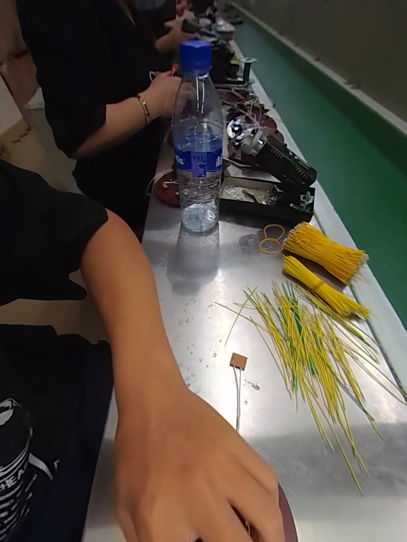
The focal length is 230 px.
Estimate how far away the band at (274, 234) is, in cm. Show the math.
Edge pixels: (262, 231), (285, 231)
Actual size ≈ 3.7 cm
Size in the image = 285 - 262 = 23 px
Distance = focal length · actual size / size in the image = 230 · 3.7 / 23 = 37.0 cm
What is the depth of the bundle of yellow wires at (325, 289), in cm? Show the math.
Edge pixels: (283, 258), (367, 318)
Actual size ≈ 13.4 cm
Size in the image = √((367 - 283)² + (318 - 258)²) = 103 px
Distance = focal length · actual size / size in the image = 230 · 13.4 / 103 = 29.9 cm
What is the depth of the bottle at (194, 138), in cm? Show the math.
Edge pixels: (198, 40), (198, 232)
Actual size ≈ 26.6 cm
Size in the image = 232 - 40 = 192 px
Distance = focal length · actual size / size in the image = 230 · 26.6 / 192 = 31.9 cm
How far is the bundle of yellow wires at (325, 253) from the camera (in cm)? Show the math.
Edge pixels: (290, 231), (359, 270)
Actual size ≈ 11.1 cm
Size in the image = √((359 - 290)² + (270 - 231)²) = 79 px
Distance = focal length · actual size / size in the image = 230 · 11.1 / 79 = 32.3 cm
